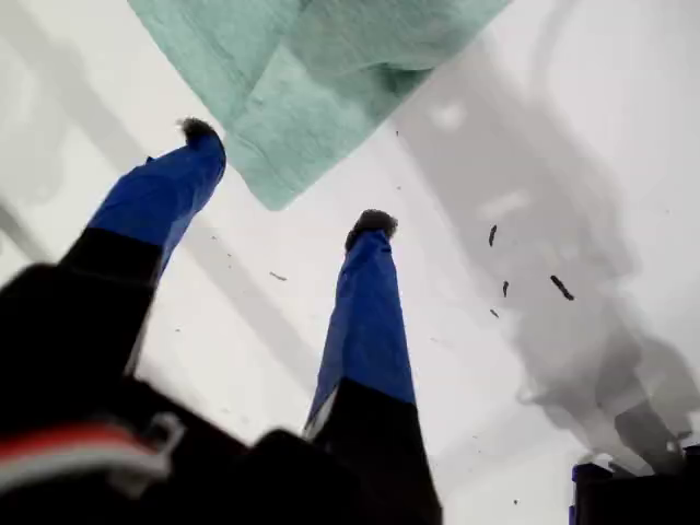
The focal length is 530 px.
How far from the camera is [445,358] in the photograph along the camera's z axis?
0.298 metres

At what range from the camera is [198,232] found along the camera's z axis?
310 mm

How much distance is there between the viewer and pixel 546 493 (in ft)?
1.088

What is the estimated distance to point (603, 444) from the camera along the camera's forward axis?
0.294 meters

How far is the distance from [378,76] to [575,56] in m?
0.075

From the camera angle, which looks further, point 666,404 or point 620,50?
point 666,404

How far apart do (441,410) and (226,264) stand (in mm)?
155

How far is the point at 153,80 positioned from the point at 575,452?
0.300 meters

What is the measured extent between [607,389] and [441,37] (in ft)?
0.624

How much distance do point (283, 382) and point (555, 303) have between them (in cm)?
18.4

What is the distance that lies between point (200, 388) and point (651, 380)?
288 mm

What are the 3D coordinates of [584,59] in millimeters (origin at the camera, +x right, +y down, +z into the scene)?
(86, -74, 196)

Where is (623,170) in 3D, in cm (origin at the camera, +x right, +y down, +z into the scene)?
(10.9, -3.6, 21.1)

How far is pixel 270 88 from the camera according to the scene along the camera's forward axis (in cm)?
24.0

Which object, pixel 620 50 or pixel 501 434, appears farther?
pixel 501 434

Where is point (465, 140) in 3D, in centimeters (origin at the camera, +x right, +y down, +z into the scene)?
(5.1, -5.2, 22.7)

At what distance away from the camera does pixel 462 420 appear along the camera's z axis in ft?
1.054

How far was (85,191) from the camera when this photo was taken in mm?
324

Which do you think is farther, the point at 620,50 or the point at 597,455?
the point at 597,455

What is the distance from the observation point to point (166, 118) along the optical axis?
10.76 inches

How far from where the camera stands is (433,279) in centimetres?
27.2
